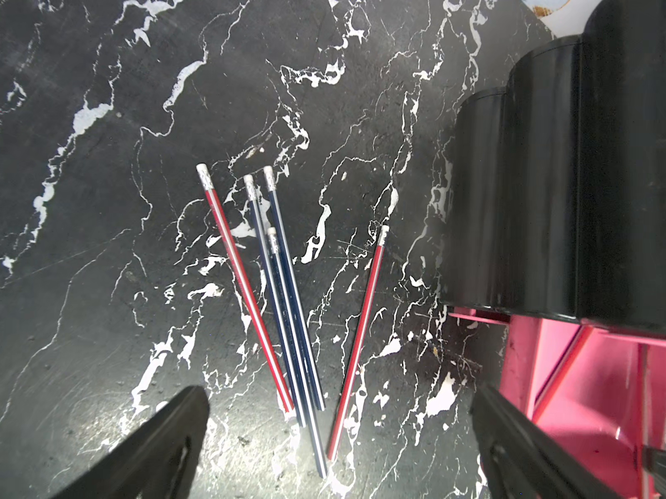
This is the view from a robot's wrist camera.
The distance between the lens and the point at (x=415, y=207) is 10.9 inches.
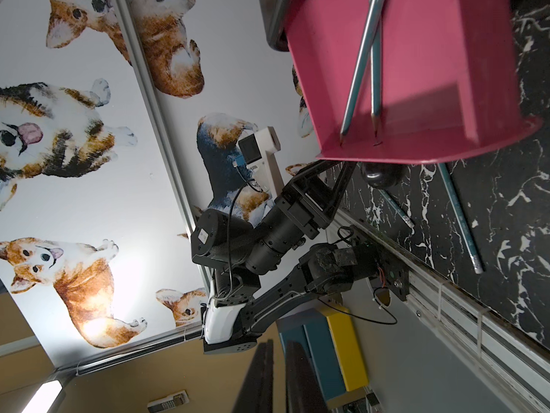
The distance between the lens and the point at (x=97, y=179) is 28.0 inches.
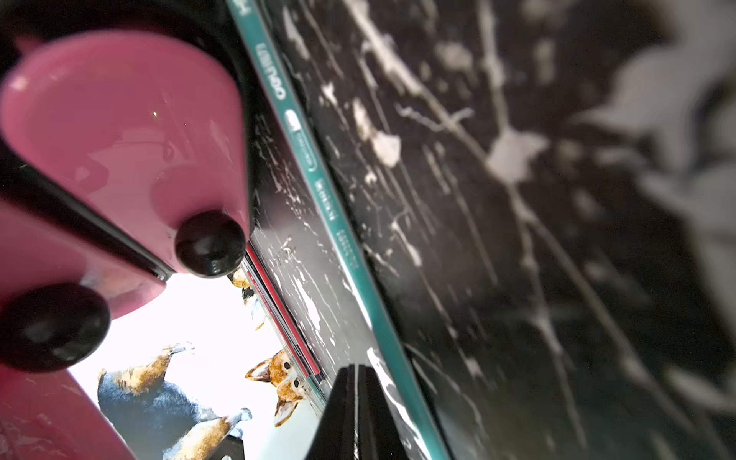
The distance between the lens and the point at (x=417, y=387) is 3.2 inches.
